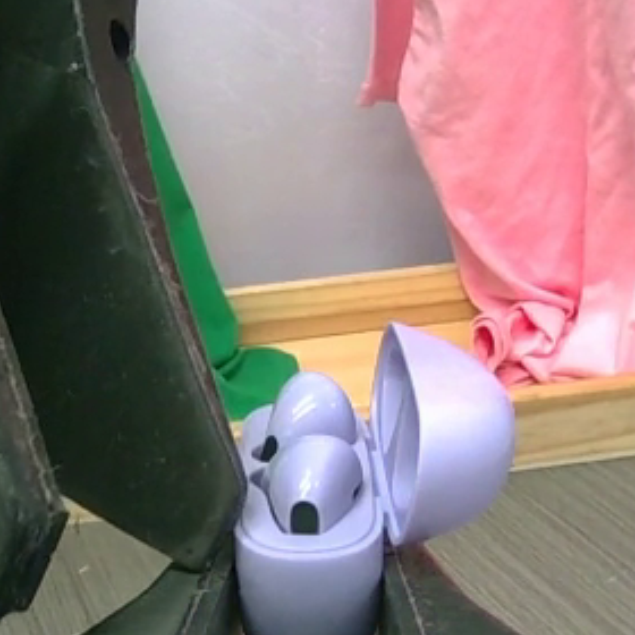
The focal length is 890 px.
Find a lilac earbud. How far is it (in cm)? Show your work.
Position in the image: (316, 472)
Opposite edges: (266, 484), (361, 484)
Size in pixels = 361 - 266 = 95 px
True size ~ 1.3 cm
Depth = focal length * true size / size in pixels = 890 * 1.3 / 95 = 12.2 cm
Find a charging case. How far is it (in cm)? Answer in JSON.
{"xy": [436, 438], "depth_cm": 11.2}
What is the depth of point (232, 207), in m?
0.766
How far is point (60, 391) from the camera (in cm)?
12.2
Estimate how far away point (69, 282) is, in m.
0.122
